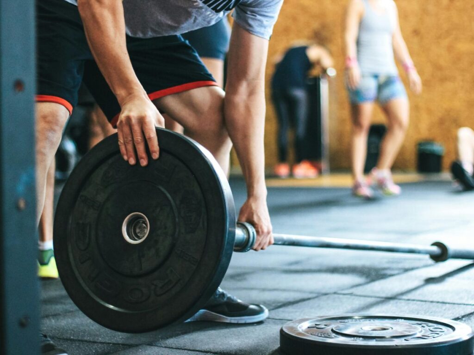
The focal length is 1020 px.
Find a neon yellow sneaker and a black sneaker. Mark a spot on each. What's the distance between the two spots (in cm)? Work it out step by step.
Neon yellow sneaker: at (47, 265), depth ≈ 319.2 cm
Black sneaker: at (230, 310), depth ≈ 270.1 cm
Difference in the image plane ≈ 58.0 cm
Depth difference = 319.2 − 270.1 = 49.1 cm
Distance = √(difference in the image plane² + depth difference²) = √(58.0² + 49.1²) = 76.0 cm
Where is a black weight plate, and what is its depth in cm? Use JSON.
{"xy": [166, 245], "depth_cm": 225.3}
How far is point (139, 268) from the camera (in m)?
2.27
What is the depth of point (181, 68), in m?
2.73
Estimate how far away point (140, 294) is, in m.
2.26
